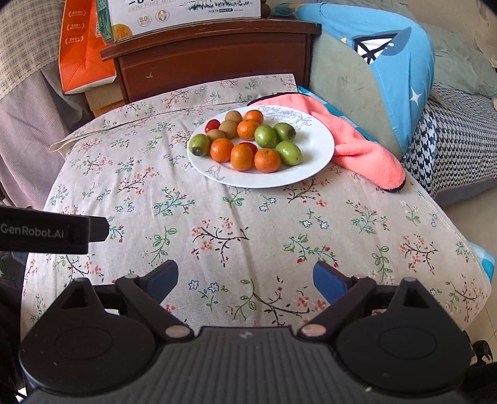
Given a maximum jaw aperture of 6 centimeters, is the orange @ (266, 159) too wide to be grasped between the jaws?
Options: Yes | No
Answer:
No
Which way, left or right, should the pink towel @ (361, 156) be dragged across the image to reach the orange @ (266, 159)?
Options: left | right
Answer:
left
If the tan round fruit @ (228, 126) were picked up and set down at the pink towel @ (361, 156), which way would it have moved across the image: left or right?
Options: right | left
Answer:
right
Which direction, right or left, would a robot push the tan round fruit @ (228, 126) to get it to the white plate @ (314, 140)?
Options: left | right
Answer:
right
